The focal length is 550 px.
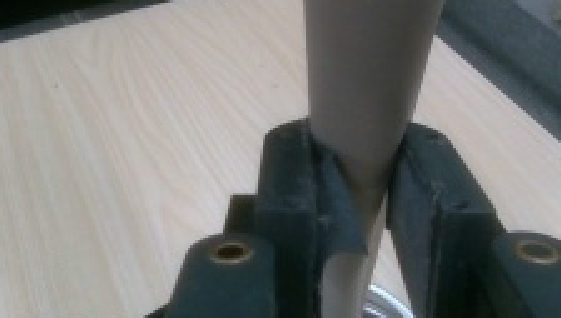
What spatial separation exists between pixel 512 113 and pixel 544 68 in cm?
126.6

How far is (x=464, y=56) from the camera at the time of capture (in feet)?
5.47

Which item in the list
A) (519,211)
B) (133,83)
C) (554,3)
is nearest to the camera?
(519,211)

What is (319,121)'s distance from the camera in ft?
0.30

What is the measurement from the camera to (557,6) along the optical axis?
1.81 m

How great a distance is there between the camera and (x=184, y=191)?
1.489 ft

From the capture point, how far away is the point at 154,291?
1.301 feet

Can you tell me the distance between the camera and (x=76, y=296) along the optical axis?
0.39 metres

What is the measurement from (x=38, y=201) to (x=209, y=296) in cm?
42.3

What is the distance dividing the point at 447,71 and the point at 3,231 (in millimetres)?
440

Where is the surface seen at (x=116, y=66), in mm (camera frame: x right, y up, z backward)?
(-165, 94, -551)

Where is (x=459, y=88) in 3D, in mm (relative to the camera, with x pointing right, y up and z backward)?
(185, 73, -553)

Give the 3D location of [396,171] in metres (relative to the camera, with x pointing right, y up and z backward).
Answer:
(0.021, -0.002, -0.096)

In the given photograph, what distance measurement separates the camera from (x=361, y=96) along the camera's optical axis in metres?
0.08

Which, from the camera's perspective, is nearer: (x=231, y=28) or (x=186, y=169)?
(x=186, y=169)

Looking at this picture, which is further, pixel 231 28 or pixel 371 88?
pixel 231 28

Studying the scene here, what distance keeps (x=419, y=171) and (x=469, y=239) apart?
0.01 meters

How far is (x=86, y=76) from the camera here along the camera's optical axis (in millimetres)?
541

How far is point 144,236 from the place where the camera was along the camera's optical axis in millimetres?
425

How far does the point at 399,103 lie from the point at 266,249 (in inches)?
1.26

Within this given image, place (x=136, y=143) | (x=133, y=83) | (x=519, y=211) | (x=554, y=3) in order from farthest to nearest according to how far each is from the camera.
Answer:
(x=554, y=3) → (x=133, y=83) → (x=136, y=143) → (x=519, y=211)

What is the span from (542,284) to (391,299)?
341mm

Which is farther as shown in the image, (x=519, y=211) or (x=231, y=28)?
(x=231, y=28)
